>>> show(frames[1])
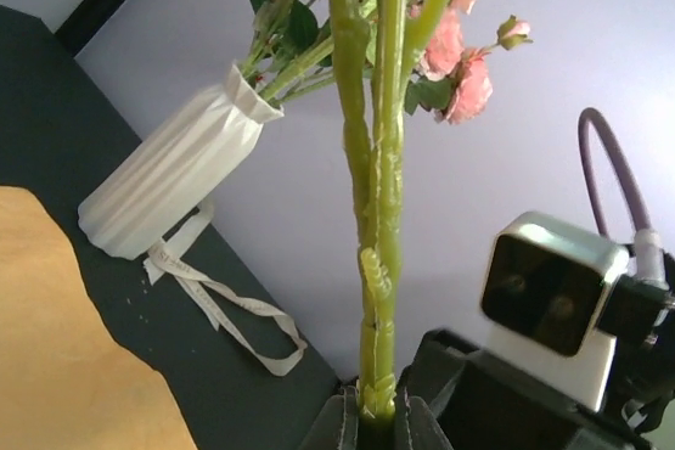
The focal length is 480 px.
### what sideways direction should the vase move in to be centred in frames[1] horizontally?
right

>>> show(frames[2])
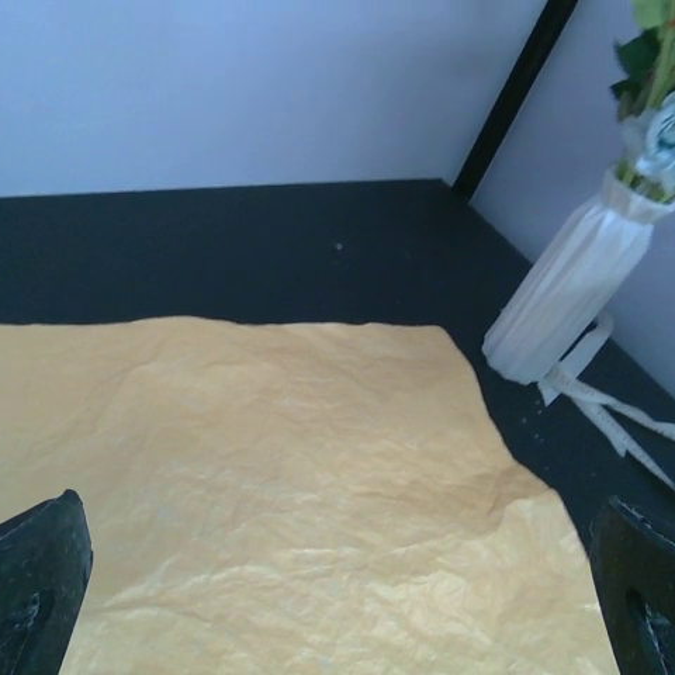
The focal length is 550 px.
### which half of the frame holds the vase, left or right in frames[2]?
right

